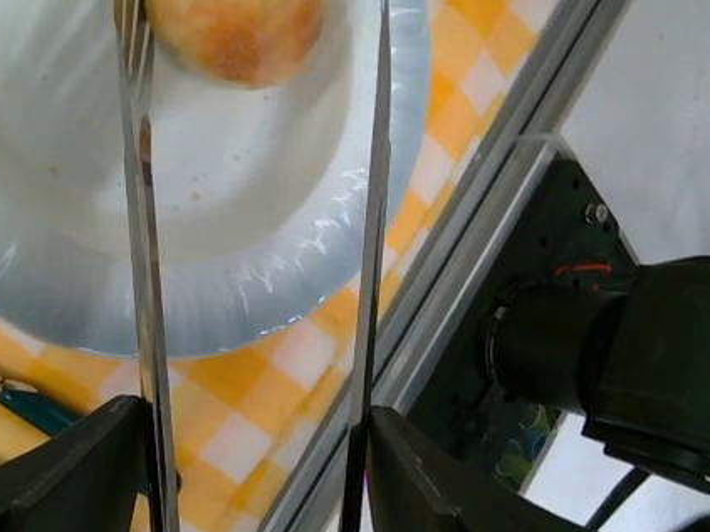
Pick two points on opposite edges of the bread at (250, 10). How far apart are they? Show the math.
True size: about 6.0 cm
Edges: (150, 10), (324, 10)
Apparent size = 324 - 150 = 174 px
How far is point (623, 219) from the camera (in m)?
0.395
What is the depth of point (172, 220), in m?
0.240
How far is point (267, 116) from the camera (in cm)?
25.4
